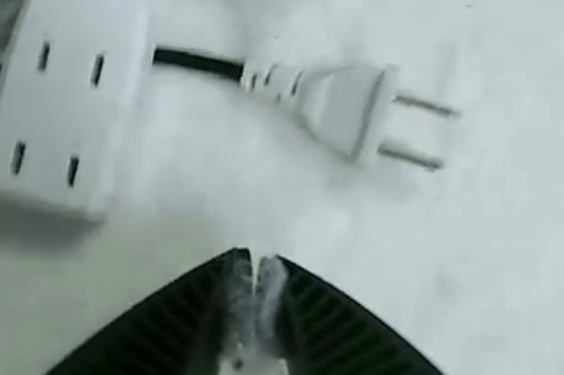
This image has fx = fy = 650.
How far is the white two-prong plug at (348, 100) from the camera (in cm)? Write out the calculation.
Physical size ≈ 2.3 cm
Endpoints: (345, 157), (351, 66)
Size in pixels = √((351 − 345)² + (157 − 66)²) = 91 px
Depth = focal length × physical size / size in pixels = 650 × 2.3 / 91 = 16.4 cm
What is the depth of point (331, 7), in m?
0.168
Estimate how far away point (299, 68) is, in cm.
16.5
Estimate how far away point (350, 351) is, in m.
0.103
